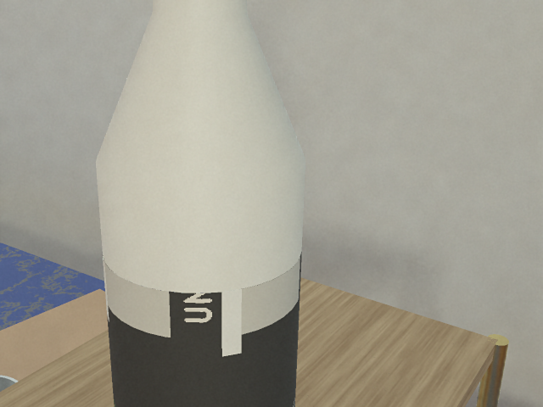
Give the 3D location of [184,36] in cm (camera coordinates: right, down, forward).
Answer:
(-2.8, -5.3, 20.4)

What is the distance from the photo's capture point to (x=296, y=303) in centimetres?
24.6

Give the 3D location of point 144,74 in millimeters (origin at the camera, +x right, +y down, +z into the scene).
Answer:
(-41, -42, 209)

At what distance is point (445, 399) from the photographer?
40.2 cm

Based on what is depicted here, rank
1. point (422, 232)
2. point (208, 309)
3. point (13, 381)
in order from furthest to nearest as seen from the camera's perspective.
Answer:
point (422, 232)
point (13, 381)
point (208, 309)

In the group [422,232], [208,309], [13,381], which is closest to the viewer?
[208,309]

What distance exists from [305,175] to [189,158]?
0.770 metres

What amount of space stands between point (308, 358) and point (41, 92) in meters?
0.975

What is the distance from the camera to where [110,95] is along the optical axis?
1139 mm

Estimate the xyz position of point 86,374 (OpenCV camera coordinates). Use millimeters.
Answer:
(-120, 111, 418)

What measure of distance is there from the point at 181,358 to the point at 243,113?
8.7 centimetres

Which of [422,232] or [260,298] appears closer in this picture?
[260,298]

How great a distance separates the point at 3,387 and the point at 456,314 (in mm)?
586

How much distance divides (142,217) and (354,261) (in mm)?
780

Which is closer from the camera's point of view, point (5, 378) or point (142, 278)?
point (142, 278)

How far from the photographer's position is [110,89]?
1.135 m

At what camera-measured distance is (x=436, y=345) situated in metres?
0.459

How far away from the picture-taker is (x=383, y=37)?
0.842 meters

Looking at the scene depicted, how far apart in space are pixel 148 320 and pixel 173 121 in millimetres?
69

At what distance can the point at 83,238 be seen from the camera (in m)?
1.297

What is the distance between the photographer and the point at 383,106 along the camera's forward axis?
86.9cm

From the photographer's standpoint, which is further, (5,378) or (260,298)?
(5,378)

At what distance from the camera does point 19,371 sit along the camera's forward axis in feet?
2.605
